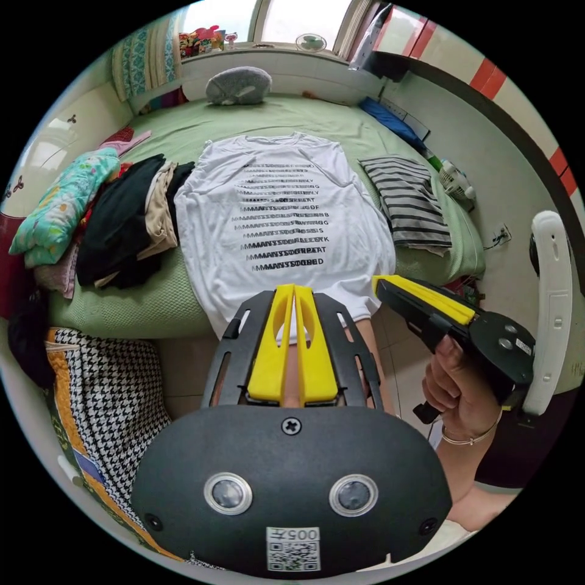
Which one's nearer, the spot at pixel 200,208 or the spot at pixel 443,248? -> The spot at pixel 200,208
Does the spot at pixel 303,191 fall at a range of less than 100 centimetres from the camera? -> Yes
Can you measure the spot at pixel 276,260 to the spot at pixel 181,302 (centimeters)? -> 25.1 centimetres
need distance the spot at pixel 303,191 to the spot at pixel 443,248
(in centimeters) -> 54.7 centimetres
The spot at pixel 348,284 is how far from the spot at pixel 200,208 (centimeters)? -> 43.4 centimetres
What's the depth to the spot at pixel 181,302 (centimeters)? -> 35.3 centimetres
